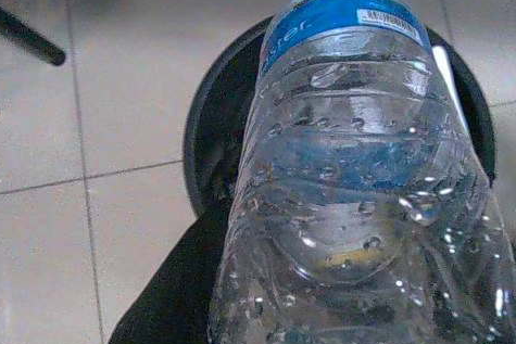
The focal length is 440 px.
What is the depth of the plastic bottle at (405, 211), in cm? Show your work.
Physical size ≈ 4.9 cm
Edges: (238, 179), (504, 231)
Size in pixels = sqrt((504 - 238)^2 + (231 - 179)^2) = 271 px
Distance from the camera = focal length * physical size / size in pixels = 440 * 4.9 / 271 = 8.0 cm
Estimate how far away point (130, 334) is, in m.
0.061
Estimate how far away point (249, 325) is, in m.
0.065
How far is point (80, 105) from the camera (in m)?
0.642
